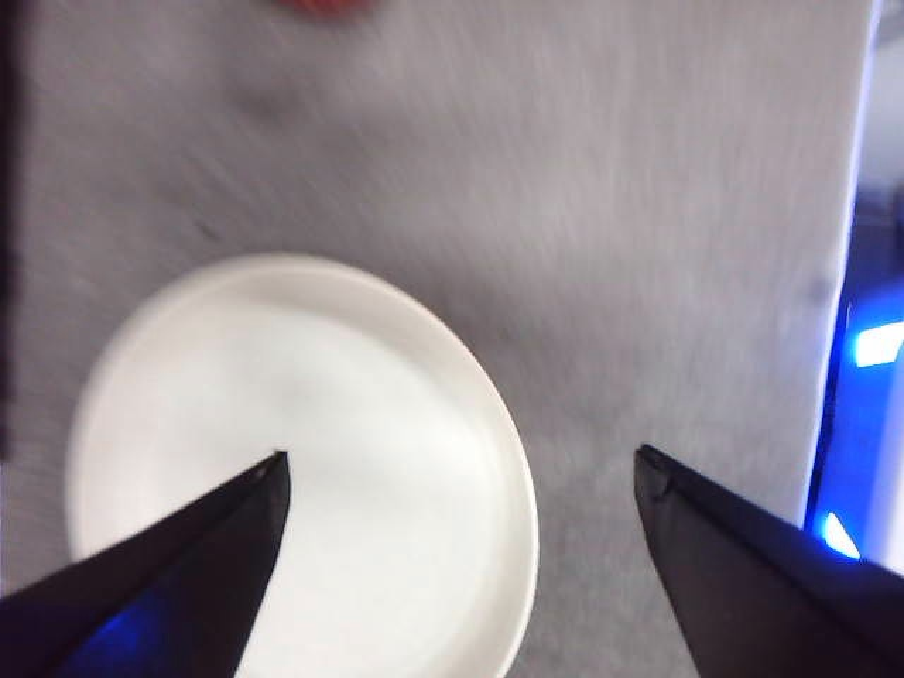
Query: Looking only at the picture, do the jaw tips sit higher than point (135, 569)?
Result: yes
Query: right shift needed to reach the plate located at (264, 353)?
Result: no
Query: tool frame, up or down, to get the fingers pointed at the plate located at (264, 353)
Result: down
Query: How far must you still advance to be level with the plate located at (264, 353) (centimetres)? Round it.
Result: 14 cm
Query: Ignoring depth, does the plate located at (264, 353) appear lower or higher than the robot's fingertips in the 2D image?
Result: higher
